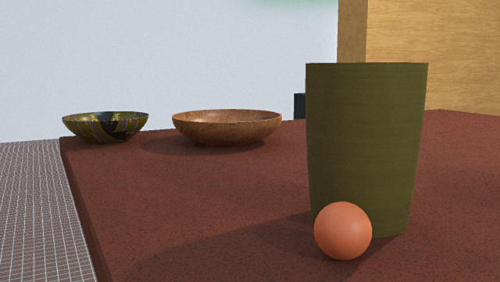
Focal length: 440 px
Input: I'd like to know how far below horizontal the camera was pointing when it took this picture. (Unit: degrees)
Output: 10 degrees
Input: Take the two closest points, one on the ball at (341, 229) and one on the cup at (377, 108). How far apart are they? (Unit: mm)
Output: 14 millimeters
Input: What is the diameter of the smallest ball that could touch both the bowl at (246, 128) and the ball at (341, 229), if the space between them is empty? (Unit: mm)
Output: 272 millimeters
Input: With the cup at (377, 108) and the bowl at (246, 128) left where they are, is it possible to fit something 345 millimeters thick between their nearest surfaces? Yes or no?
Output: no
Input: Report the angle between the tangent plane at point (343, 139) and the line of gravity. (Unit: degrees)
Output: 3 degrees
